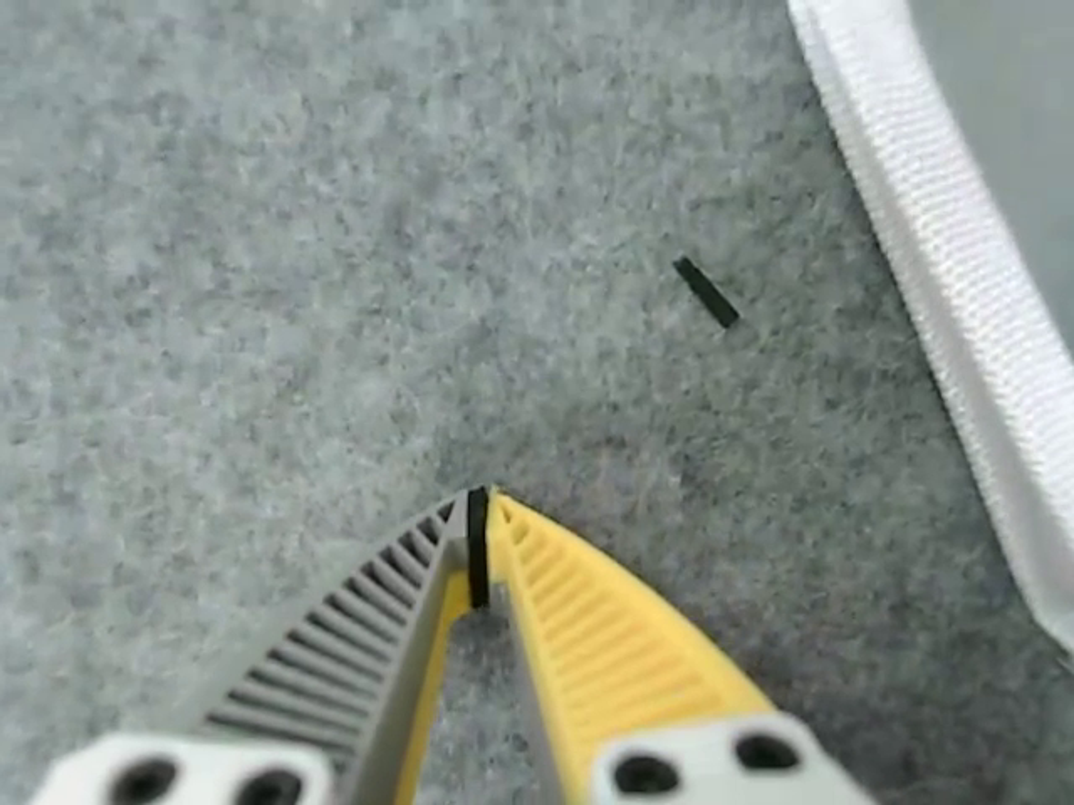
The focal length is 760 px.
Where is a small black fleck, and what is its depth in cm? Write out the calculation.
Position in the image: (705, 290)
Opposite edges: (679, 259), (733, 323)
Size in the image = √((733 - 679)² + (323 - 259)²) = 84 px
Physical size ≈ 1.3 cm
Depth = focal length × physical size / size in the image = 760 × 1.3 / 84 = 11.8 cm
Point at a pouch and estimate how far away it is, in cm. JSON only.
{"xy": [940, 267], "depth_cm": 9.6}
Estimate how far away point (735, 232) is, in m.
0.117
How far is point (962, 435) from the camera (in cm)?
11.4
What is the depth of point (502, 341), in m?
0.118
